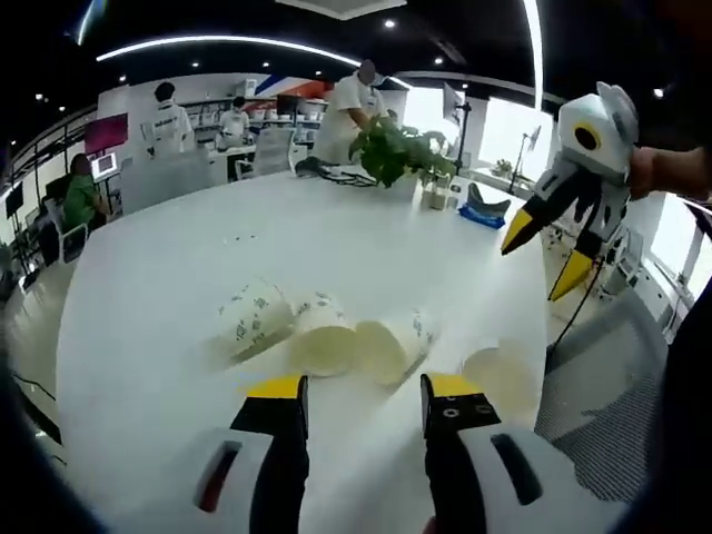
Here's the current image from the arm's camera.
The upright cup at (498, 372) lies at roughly 25.0 cm from the camera.
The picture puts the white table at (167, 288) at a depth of 30.1 cm.
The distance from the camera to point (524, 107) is 340.4 cm.
